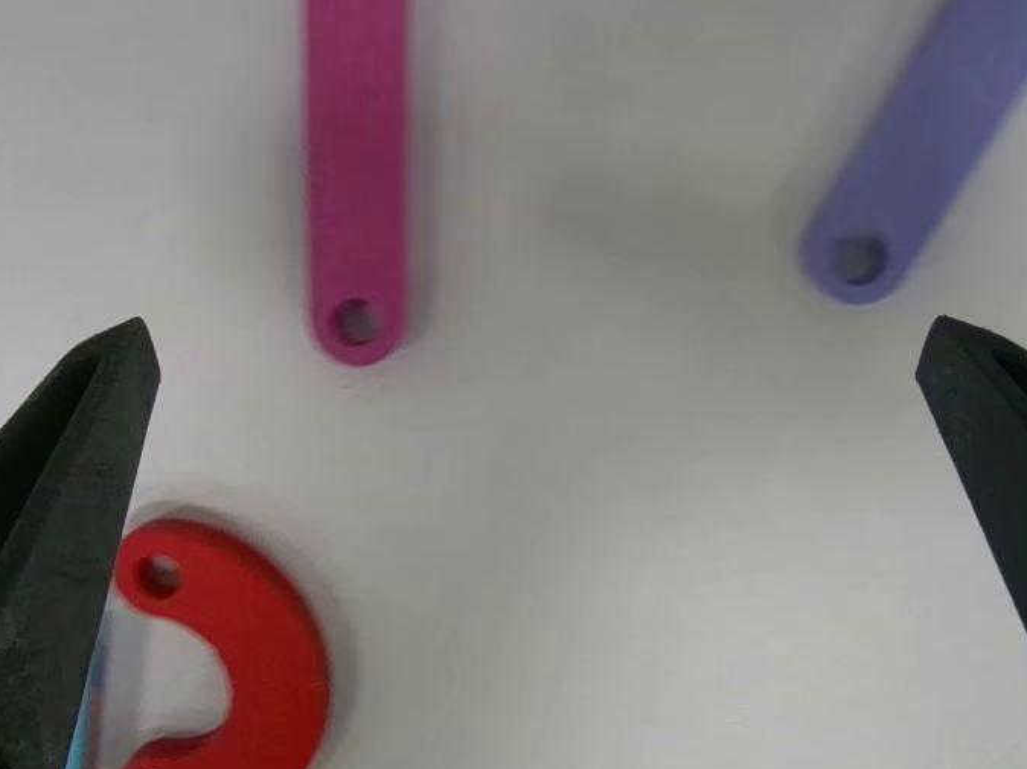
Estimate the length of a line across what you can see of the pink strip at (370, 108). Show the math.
Actual size: about 1.8 cm
Endpoints: (305, 108), (407, 108)
Apparent size = 407 - 305 = 102 px
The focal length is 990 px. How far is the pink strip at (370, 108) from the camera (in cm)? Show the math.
Depth = focal length * actual size / apparent size = 990 * 1.8 / 102 = 17.5 cm
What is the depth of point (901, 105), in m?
0.166
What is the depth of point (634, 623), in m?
0.197
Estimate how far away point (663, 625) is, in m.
0.197
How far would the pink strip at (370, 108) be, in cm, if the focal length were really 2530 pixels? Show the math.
Depth = focal length * actual size / apparent size = 2530 * 1.8 / 102 = 44.6 cm
